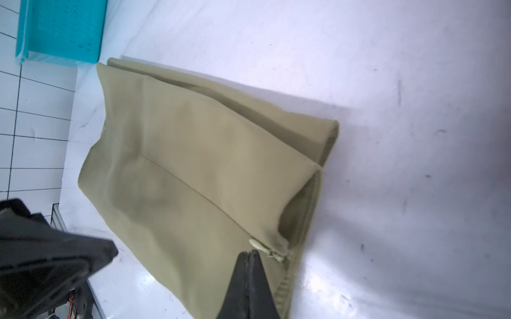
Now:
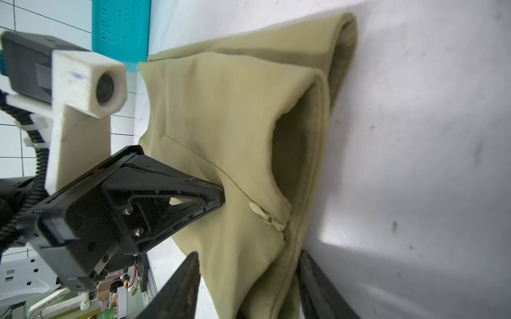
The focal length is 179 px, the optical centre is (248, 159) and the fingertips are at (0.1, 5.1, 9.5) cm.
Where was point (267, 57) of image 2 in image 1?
[277, 133]
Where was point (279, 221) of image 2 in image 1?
[279, 255]
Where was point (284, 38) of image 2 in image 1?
[289, 121]
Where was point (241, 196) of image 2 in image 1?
[240, 231]
